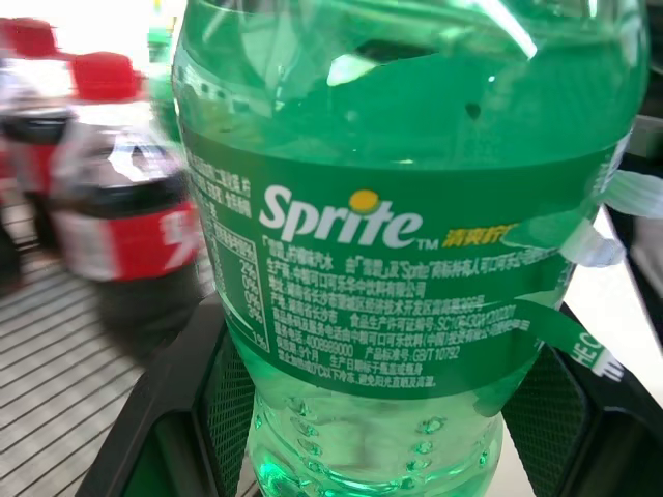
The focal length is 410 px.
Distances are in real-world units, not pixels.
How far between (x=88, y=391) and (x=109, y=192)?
11.2 centimetres

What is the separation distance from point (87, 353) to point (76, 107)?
5.51 inches

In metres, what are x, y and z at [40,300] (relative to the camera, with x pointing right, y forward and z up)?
(-0.190, 0.266, -0.033)

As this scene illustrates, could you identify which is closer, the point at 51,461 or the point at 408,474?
the point at 408,474

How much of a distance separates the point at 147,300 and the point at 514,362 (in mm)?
186

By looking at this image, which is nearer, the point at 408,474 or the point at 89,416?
the point at 408,474

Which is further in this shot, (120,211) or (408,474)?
(120,211)

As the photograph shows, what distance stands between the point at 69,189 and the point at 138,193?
29 mm

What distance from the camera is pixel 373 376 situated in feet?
0.186

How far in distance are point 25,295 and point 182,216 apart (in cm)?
15.7

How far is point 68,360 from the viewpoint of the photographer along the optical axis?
0.751 feet

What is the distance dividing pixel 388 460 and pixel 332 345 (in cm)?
2.9

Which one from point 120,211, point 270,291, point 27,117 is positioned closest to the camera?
point 270,291

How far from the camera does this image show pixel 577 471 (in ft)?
0.201

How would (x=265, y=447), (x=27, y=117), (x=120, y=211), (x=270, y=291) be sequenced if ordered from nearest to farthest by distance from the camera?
(x=270, y=291)
(x=265, y=447)
(x=120, y=211)
(x=27, y=117)

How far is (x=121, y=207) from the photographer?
178mm

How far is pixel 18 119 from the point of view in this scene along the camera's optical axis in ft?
0.756

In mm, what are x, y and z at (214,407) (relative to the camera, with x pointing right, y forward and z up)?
(-17, 61, -24)

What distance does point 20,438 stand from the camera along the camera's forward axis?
190 mm

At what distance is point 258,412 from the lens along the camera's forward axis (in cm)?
7.9

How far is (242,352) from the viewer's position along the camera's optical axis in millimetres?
65

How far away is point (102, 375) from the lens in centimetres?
22.3

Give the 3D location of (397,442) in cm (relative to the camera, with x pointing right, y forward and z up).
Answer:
(1.1, 6.6, -3.1)
